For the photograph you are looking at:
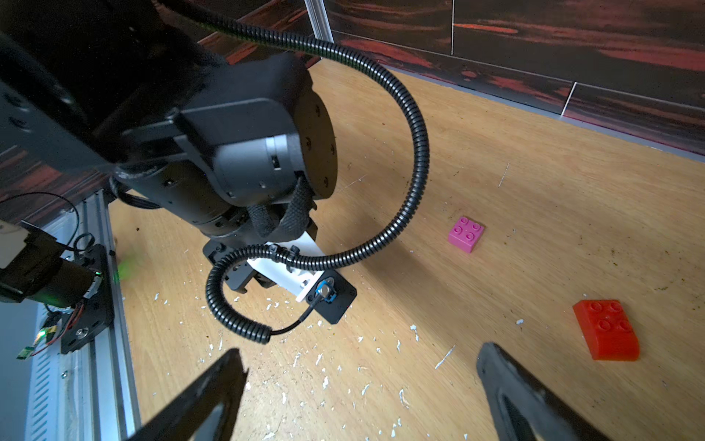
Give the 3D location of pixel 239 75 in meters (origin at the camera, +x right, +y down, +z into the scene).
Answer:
(-0.056, -0.064, 0.119)

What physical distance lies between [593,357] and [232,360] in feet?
1.025

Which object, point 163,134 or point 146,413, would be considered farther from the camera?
point 146,413

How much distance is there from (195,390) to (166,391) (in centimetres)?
33.5

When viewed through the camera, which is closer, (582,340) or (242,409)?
(582,340)

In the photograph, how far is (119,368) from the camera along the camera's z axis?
344 millimetres

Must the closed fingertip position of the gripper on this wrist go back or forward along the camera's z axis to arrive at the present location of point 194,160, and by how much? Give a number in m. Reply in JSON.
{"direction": "forward", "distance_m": 0.029}

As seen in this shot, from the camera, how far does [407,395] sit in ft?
0.820

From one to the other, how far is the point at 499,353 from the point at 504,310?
0.222 meters

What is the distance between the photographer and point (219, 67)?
0.127 metres

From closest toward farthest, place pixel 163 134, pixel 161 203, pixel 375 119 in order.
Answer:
pixel 163 134, pixel 161 203, pixel 375 119

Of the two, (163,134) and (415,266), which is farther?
(415,266)

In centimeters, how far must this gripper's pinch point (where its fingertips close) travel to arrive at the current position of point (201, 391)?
5.2

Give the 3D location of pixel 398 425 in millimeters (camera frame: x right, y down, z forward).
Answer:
(42, 187, 239)

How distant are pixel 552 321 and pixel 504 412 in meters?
0.236

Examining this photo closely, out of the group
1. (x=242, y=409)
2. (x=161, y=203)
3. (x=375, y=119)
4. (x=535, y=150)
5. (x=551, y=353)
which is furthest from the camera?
(x=375, y=119)

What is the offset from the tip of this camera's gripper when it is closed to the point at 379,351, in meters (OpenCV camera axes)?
(0.027, 0.089, 0.183)

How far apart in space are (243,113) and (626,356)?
351mm

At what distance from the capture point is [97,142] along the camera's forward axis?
0.106 metres

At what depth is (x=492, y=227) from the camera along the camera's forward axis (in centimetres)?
32.8

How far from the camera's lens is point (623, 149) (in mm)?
349

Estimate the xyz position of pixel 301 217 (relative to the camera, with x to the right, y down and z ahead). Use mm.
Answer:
(-29, 0, 133)

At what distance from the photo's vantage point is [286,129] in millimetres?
118

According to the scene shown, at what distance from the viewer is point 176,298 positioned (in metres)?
0.386

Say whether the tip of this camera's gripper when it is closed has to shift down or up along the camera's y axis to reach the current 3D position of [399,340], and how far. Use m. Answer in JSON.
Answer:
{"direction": "down", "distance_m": 0.078}

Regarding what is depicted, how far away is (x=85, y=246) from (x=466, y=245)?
0.712m

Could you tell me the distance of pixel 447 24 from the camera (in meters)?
0.474
